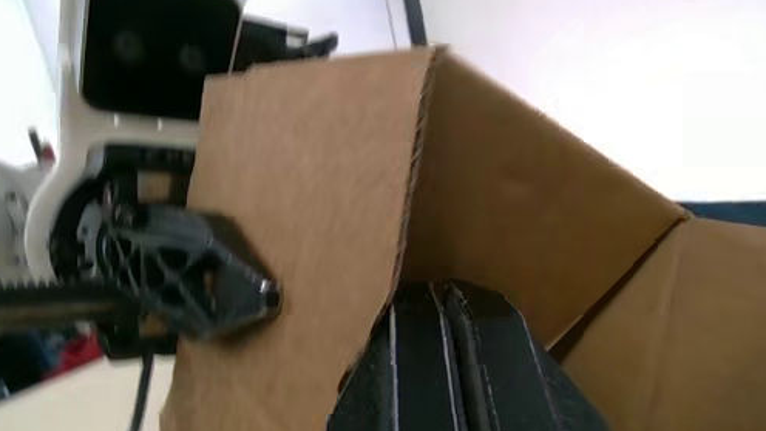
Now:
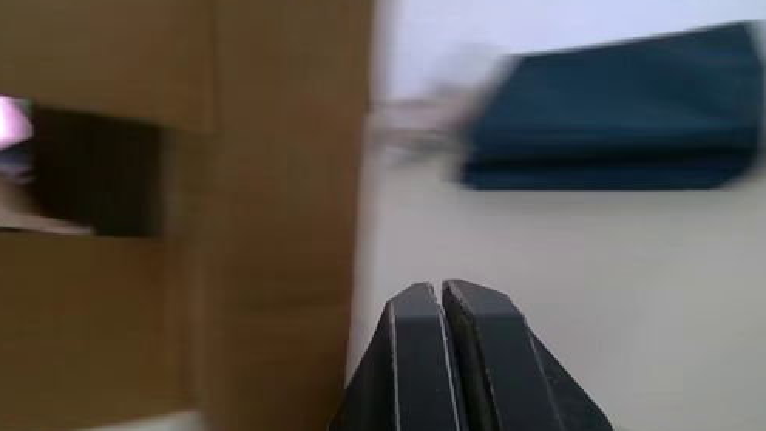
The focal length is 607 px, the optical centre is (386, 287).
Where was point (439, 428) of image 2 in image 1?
on the gripper
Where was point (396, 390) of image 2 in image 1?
on the gripper
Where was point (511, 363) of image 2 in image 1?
on the gripper
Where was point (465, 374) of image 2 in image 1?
on the gripper
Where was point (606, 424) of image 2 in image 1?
on the gripper
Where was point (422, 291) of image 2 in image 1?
on the gripper
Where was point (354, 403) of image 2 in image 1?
on the gripper
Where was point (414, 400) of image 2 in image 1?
on the gripper
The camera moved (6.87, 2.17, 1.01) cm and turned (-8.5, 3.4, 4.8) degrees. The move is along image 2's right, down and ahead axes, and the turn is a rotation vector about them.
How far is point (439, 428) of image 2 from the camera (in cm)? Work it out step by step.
Same point in image 1: it moves with the camera, so can't triangulate
Depth ≈ 6.1 cm
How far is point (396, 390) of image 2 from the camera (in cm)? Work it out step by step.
Same point in image 1: it moves with the camera, so can't triangulate
Depth ≈ 6.5 cm
